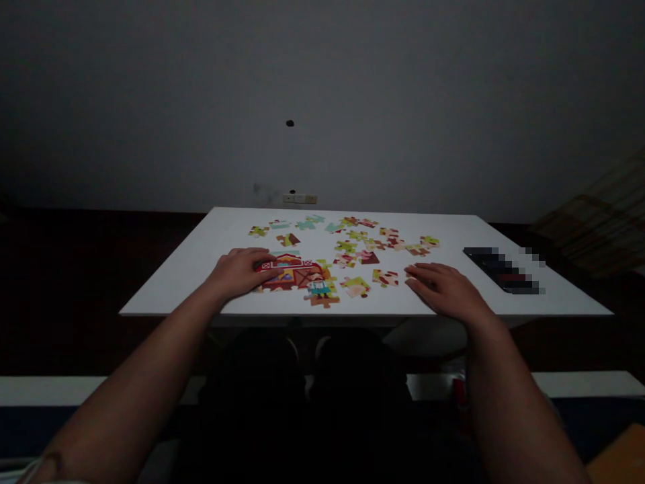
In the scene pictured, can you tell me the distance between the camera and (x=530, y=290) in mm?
448

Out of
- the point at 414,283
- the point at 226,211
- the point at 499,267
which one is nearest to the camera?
the point at 414,283

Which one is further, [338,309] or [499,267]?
[499,267]

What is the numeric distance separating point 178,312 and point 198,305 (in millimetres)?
27

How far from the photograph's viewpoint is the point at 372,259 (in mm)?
490

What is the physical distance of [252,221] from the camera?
59.4 cm

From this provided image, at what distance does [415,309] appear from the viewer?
390mm

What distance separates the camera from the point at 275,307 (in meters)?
0.367

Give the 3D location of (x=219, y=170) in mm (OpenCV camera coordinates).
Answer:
(-629, -570, 1235)

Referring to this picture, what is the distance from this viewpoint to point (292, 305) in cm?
37.3

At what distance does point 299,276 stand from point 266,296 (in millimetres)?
81

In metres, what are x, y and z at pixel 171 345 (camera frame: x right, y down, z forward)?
(-0.209, 0.189, 0.285)

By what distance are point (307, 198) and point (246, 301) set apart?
1.295 meters

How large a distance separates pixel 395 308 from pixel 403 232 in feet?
1.019

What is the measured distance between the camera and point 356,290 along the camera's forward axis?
1.352 ft

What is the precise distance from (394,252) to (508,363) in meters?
0.304

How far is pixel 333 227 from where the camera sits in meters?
0.600

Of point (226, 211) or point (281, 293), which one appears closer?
point (281, 293)

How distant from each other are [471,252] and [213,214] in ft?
2.386

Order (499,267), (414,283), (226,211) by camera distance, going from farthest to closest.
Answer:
(226,211), (499,267), (414,283)

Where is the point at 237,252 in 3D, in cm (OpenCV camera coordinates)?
(-17.5, 2.8, 42.2)

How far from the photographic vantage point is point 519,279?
1.507ft
